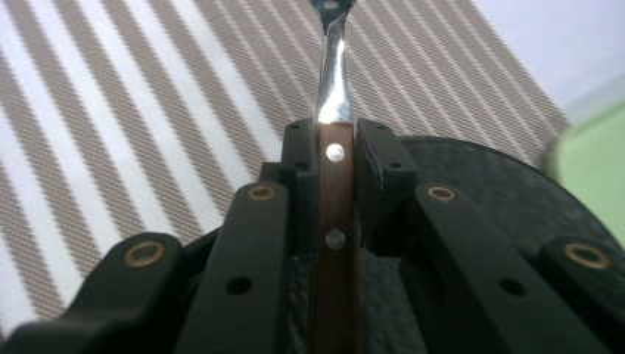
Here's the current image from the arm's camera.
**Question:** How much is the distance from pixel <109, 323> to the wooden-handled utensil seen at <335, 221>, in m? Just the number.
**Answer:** 0.062

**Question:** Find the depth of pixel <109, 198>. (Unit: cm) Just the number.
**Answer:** 15.0

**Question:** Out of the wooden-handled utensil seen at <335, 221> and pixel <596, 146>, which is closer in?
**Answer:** wooden-handled utensil seen at <335, 221>

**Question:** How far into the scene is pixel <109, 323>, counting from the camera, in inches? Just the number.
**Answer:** 1.8

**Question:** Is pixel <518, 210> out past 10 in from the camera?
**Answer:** No

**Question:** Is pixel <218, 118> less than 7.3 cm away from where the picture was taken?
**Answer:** No

